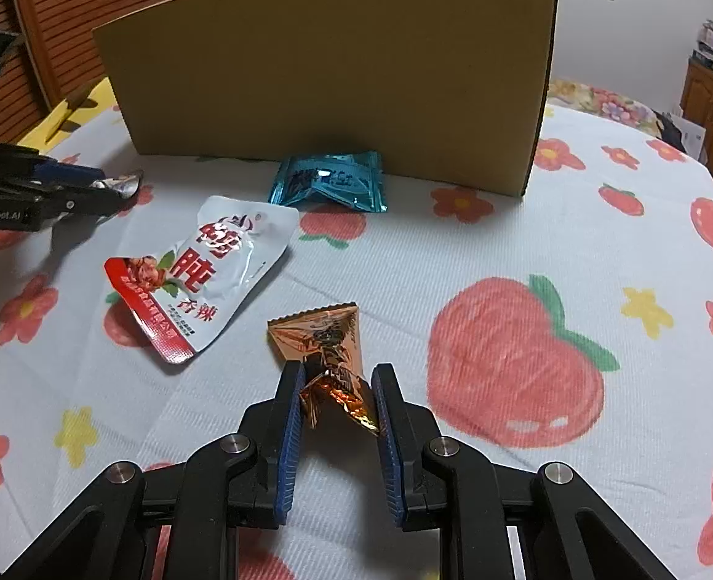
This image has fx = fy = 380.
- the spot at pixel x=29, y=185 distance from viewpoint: 15 centimetres
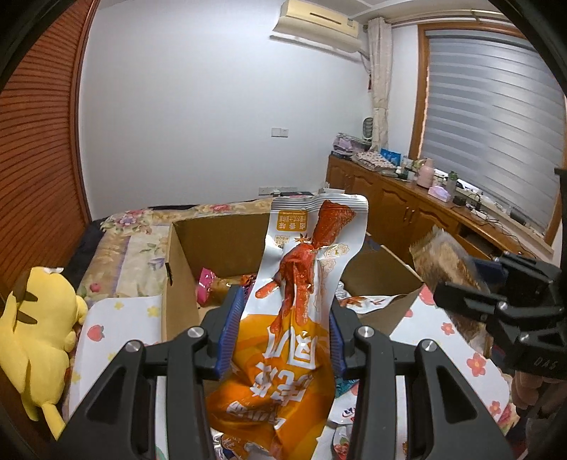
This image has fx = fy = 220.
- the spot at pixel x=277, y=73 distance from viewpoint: 159 centimetres
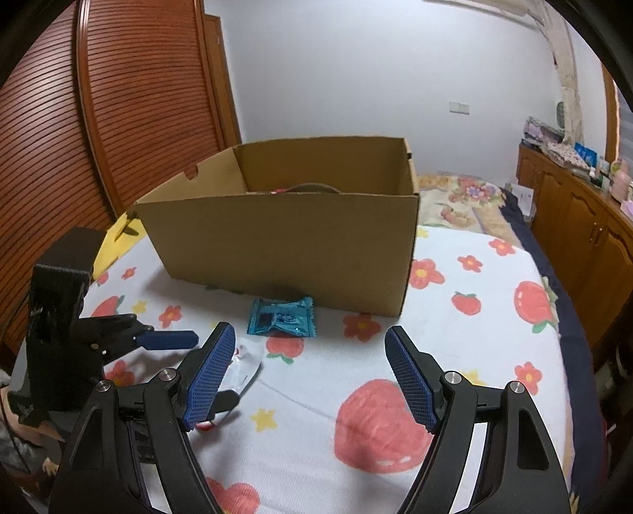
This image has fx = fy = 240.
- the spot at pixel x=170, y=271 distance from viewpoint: 30 centimetres
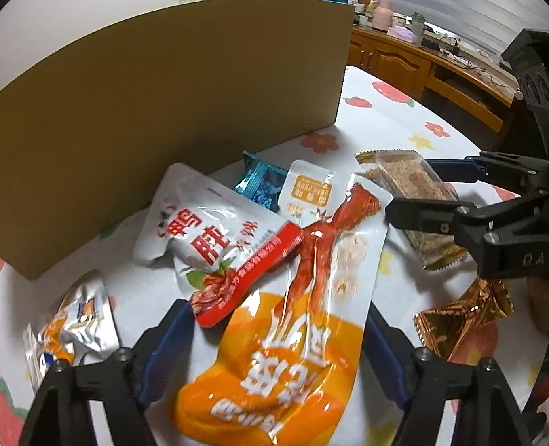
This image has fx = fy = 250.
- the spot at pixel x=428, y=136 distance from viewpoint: 23 centimetres
